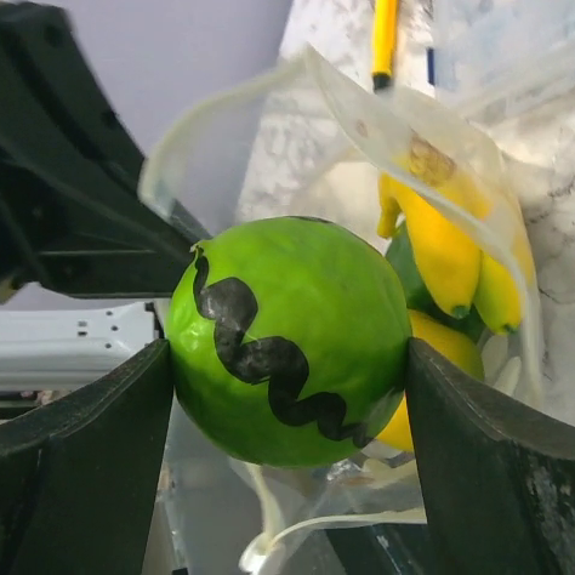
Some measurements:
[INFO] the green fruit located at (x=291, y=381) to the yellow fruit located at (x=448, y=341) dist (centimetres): 15.2
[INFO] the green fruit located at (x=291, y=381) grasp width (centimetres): 6.8
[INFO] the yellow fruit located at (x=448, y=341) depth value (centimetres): 25.3
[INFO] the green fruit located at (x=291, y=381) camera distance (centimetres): 12.2
